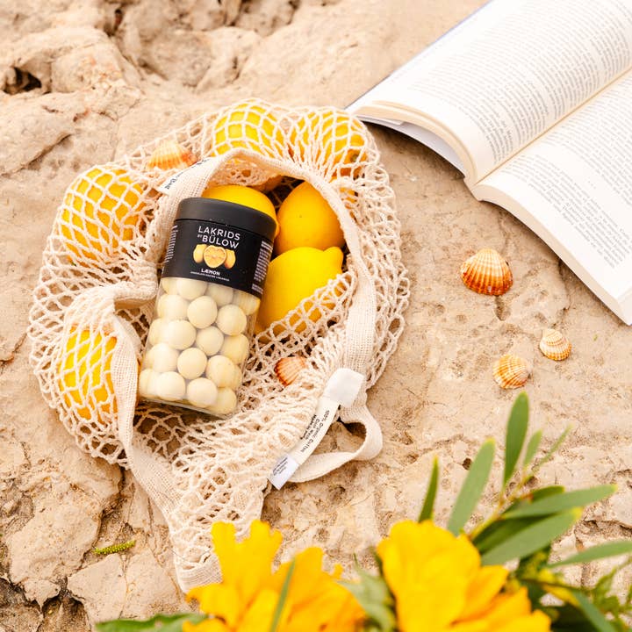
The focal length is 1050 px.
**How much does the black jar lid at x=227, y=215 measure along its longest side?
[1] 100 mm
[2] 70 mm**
[2] 70 mm

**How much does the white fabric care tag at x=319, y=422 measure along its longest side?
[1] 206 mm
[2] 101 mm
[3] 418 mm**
[2] 101 mm

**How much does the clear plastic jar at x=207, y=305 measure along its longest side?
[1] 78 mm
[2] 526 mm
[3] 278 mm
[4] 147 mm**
[4] 147 mm

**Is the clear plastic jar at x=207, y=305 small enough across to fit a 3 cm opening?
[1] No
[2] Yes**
[1] No

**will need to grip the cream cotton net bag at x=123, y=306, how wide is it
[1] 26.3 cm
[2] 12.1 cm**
[1] 26.3 cm

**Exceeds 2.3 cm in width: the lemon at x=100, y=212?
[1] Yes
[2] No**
[1] Yes

